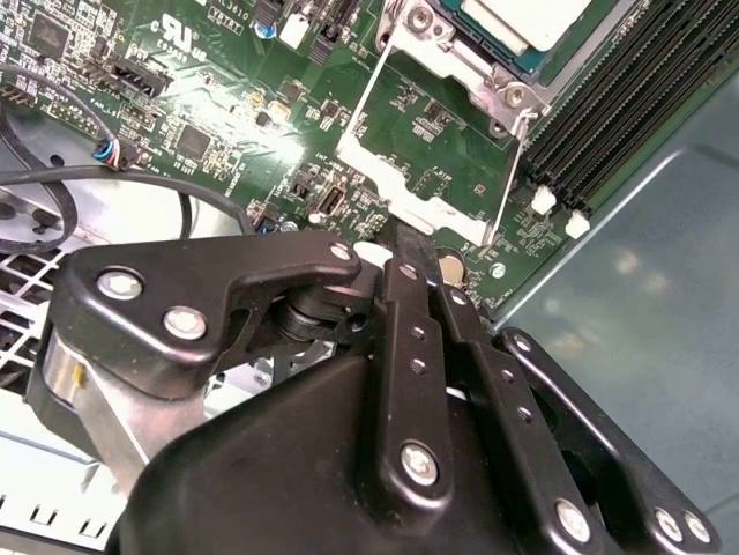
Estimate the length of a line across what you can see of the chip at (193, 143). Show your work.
Real size ≈ 1.1 cm
Opposite edges: (180, 136), (205, 150)
Apparent size = √((205 - 180)² + (150 - 136)²) = 29 px
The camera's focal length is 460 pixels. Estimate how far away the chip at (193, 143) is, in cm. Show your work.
Depth = focal length × real size / apparent size = 460 × 1.1 / 29 = 17.4 cm
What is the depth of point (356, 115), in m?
0.177
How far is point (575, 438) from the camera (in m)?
0.103
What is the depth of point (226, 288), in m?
0.082
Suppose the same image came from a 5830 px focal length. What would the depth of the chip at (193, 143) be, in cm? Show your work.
Depth = focal length × real size / apparent size = 5830 × 1.1 / 29 = 221.1 cm
